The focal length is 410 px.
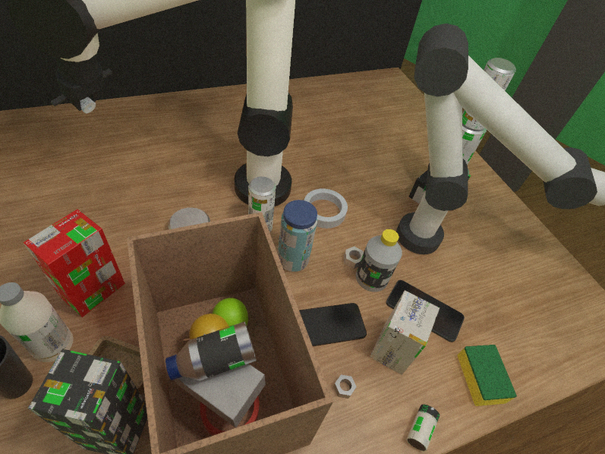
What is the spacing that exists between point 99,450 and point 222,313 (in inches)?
10.16

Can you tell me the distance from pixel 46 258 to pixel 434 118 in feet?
2.11

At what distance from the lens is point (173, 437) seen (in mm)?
592

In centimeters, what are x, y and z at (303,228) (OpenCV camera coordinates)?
(0.1, 0.4, 73.7)

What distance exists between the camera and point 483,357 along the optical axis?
0.73 meters

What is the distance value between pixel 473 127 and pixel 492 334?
1.366 feet

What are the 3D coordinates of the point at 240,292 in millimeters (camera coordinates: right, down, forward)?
(-121, 127, 797)

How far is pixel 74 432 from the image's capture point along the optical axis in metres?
0.51

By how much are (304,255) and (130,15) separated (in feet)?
1.61

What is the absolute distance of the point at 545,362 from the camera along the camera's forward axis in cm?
77.9

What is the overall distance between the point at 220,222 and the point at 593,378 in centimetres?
74.2

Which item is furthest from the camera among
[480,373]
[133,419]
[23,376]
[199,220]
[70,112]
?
[70,112]

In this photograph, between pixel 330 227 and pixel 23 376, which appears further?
pixel 330 227

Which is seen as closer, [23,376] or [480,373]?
[23,376]

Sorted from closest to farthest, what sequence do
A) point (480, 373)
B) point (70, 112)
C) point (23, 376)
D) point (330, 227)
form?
point (23, 376) → point (480, 373) → point (330, 227) → point (70, 112)

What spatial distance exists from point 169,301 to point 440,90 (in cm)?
57.5

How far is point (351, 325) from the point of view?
774 millimetres

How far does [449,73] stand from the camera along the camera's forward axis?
23.89 inches

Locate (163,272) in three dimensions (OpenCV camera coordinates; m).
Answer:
(-0.225, 0.073, 0.667)

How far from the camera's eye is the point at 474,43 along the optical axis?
2481mm

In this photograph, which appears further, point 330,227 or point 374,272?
point 330,227

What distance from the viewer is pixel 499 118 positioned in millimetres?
658

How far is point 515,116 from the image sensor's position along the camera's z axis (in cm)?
65.9
